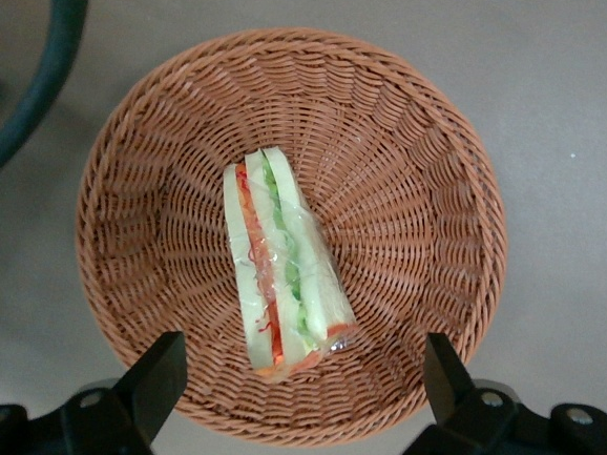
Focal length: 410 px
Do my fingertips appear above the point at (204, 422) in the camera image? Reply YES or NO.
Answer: YES
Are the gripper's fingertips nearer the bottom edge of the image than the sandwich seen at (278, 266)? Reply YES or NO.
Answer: YES
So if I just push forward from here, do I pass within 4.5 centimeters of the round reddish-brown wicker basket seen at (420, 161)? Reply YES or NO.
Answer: NO
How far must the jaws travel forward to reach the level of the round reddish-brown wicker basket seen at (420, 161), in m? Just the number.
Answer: 0.143
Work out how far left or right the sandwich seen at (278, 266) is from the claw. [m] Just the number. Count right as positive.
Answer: -0.023
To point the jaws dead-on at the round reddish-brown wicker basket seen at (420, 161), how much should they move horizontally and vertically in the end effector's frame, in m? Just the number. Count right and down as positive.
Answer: [0.072, -0.063]
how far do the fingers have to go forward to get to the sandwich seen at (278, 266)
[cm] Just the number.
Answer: 7.9
